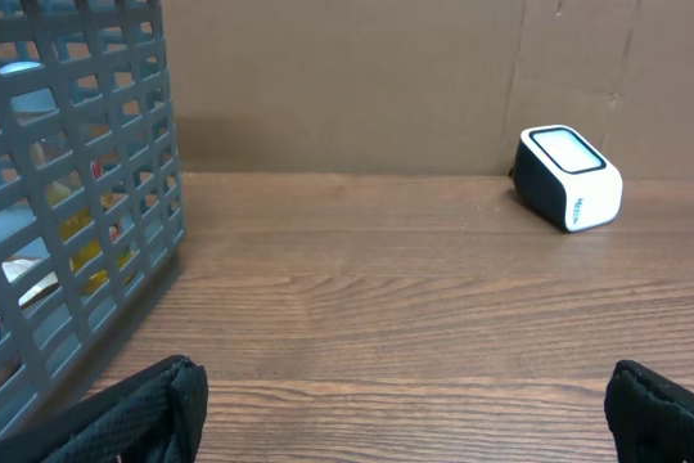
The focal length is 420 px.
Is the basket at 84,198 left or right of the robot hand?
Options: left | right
left
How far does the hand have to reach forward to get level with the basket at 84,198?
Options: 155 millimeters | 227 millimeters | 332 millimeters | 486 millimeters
155 millimeters
